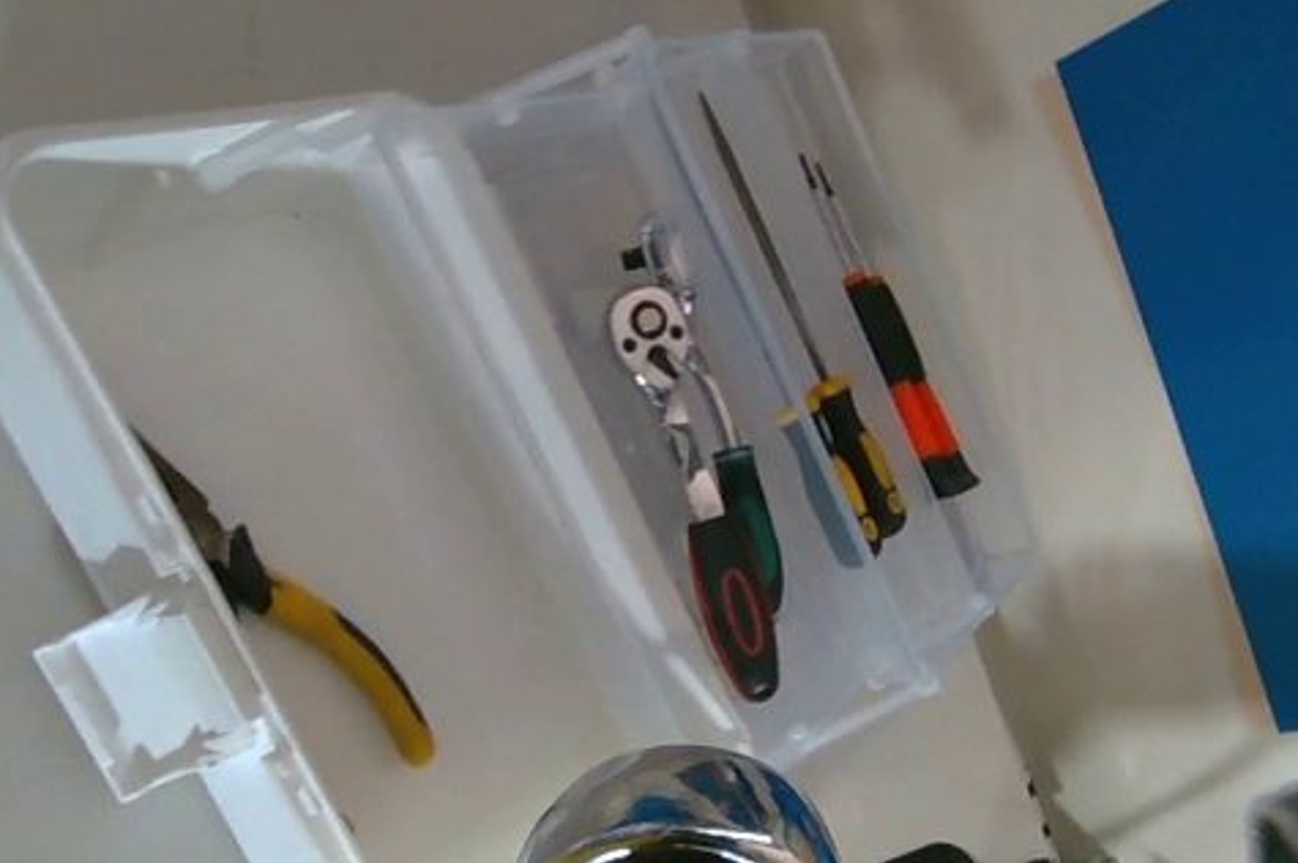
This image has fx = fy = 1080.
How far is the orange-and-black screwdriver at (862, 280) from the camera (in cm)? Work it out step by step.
Actual size ≈ 14.2 cm
Opposite edges: (807, 157), (959, 493)
Size in pixels = √((959 - 807)² + (493 - 157)²) = 369 px
Depth = focal length × actual size / size in pixels = 1080 × 14.2 / 369 = 41.6 cm
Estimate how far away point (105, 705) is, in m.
0.291
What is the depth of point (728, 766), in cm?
9.1
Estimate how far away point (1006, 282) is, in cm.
66.6
